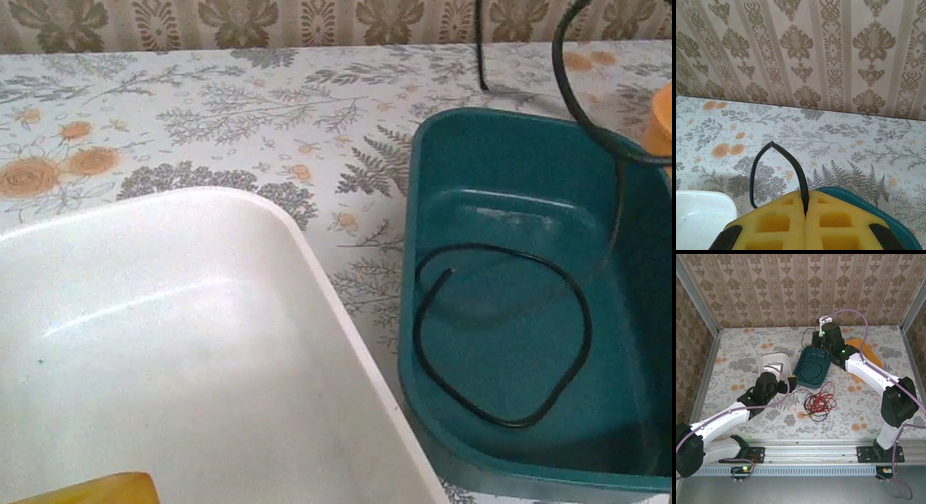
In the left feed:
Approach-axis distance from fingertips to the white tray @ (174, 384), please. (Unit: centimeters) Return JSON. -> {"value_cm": 14.9}
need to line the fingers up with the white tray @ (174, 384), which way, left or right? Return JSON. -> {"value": "left"}
